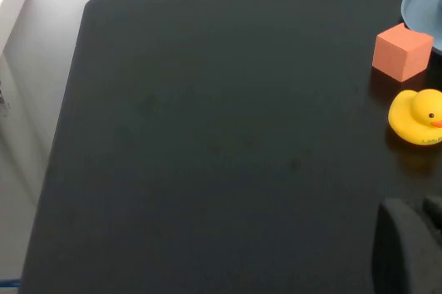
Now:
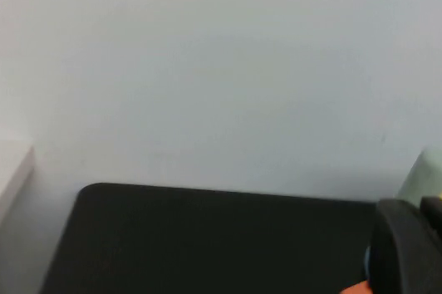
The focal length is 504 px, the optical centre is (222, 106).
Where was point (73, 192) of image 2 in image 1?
[79, 8]
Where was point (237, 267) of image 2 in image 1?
[257, 43]
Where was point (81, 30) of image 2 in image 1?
out of view
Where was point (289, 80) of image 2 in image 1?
out of view
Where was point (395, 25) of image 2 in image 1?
out of view
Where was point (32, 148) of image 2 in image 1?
out of view
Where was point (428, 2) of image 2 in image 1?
out of view
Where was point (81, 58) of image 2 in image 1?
out of view
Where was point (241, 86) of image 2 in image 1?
out of view
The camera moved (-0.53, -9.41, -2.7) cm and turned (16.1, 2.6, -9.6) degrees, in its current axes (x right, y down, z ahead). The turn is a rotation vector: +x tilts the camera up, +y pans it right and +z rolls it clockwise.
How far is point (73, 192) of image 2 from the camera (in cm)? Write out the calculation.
Same point in image 1: (79, 8)
Lens distortion: small
With the camera's turn undone = (79, 8) rotated by (-16.1, -2.6, 9.6) degrees = (64, 126)
Parallax in y = 126 − 192 = -66 px
Pixels from centre = 126 − 106 = 20 px
Depth = (focal length × move down − pixels from centre × move ahead) / parallax = (504 × (-9.41) − 20 × (-2.7)) / (-66) = (-4742.64 − (-54)) / (-66) = -4688.64 / (-66) = 71.0 cm
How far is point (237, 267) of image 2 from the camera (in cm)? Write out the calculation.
Same point in image 1: (257, 43)
Lens distortion: small
With the camera's turn undone = (257, 43) rotated by (-16.1, -2.6, 9.6) degrees = (232, 190)
Parallax in y = 190 − 267 = -77 px
Pixels from centre = 190 − 106 = 84 px
Depth = (focal length × move down − pixels from centre × move ahead) / parallax = (504 × (-9.41) − 84 × (-2.7)) / (-77) = (-4742.64 − (-226.8)) / (-77) = -4515.84 / (-77) = 58.6 cm
